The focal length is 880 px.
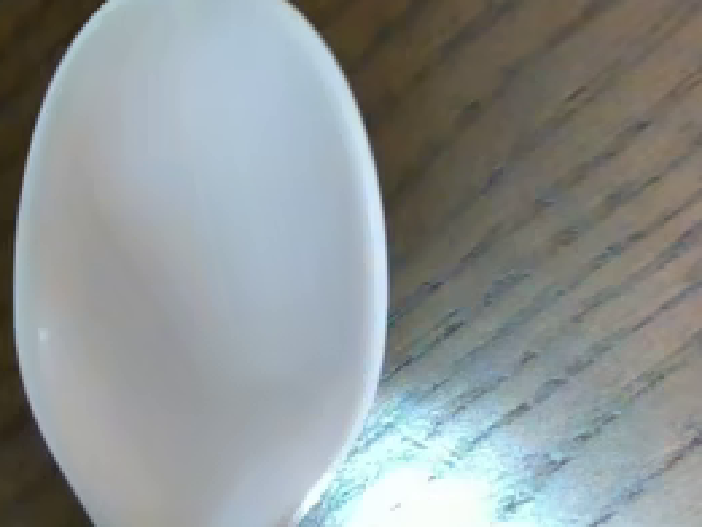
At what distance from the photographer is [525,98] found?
81 millimetres

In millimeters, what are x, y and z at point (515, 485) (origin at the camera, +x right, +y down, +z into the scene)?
(16, 23, 94)

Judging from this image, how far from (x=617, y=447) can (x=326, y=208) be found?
1.61 inches

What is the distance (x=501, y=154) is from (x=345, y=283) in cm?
1.8

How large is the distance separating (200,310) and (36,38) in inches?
1.09

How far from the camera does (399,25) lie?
0.254ft

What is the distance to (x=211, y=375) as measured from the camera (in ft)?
0.260

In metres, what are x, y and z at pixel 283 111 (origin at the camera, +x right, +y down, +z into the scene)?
(-0.006, -0.013, 0.075)

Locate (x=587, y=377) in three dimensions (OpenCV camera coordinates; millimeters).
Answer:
(23, 11, 91)

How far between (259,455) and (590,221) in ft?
0.123

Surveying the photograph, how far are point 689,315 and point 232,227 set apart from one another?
4.6 centimetres

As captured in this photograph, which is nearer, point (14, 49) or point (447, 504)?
point (14, 49)

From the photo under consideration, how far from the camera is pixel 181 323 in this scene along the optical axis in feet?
0.254

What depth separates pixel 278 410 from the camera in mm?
81

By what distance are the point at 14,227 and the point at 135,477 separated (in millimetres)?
26

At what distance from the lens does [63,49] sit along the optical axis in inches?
2.88

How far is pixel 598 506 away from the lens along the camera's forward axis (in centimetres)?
9.7

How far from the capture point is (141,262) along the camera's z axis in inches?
2.97

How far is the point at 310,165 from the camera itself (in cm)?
7.7
